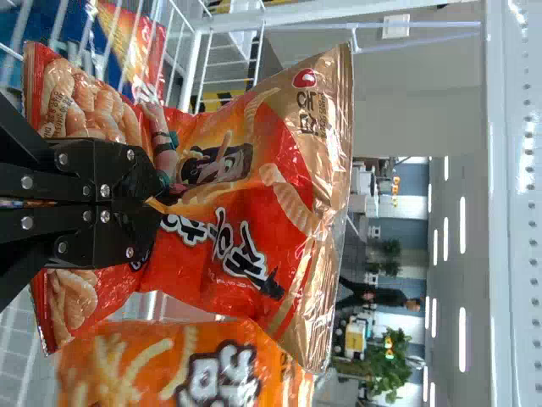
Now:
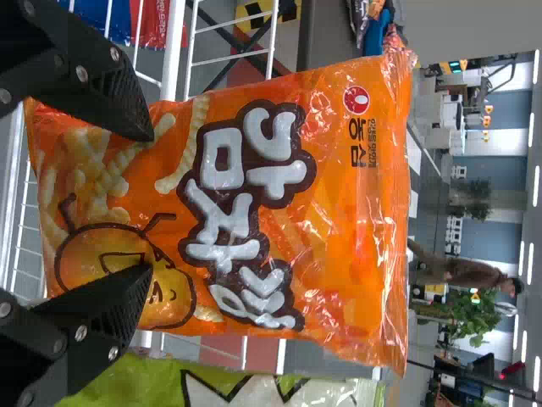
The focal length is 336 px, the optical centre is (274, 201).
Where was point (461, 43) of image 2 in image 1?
[369, 145]
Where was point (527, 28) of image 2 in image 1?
[414, 141]
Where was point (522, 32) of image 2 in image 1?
[411, 144]
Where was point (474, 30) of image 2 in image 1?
[377, 138]
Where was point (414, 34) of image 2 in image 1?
hidden
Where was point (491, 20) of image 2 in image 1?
[389, 133]
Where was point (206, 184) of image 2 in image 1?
[193, 396]
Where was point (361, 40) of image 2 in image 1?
hidden
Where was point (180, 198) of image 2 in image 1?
[176, 405]
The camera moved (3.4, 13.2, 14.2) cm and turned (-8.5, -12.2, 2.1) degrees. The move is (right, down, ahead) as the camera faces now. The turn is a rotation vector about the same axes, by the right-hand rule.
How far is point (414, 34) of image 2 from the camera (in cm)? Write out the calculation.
Match in image 1: hidden, so can't triangulate
Depth ≈ 158.0 cm
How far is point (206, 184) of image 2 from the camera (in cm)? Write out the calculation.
Match in image 1: (193, 396)
Lens distortion: small
Corrected for the turn = (193, 396) rotated by (8.5, 12.2, -2.1) degrees = (275, 332)
Shift in y = 332 − 184 = 148 px
Pixels from centre = 332 − 201 = 131 px
Depth = (focal length × move down − pixels from centre × move ahead) ÷ shift = (336 × 13.2 − 131 × 14.2) ÷ 148 = (4435.2 − 1860.2) ÷ 148 = 2575 ÷ 148 = 17.4 cm
